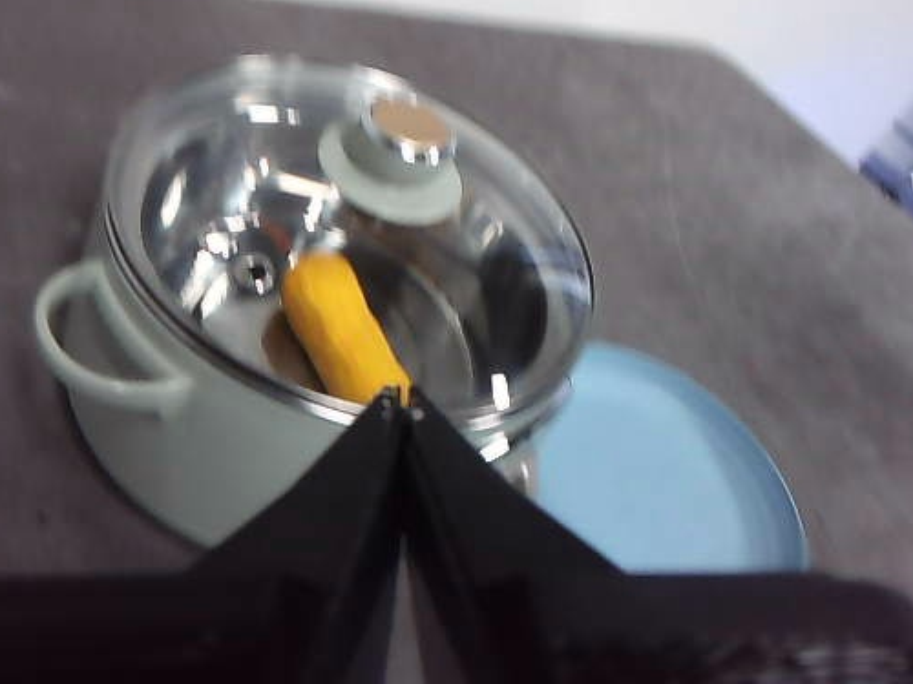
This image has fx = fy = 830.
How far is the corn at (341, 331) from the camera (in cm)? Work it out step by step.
True span ≈ 4.0 cm
Opposite edges: (303, 351), (373, 315)
Span in pixels = √((373 - 303)² + (351 - 315)²) = 79 px
Depth = focal length · true span / span in pixels = 830 · 4.0 / 79 = 42.0 cm
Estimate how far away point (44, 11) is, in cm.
67.7
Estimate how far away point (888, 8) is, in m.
1.29
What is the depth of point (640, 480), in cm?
51.7
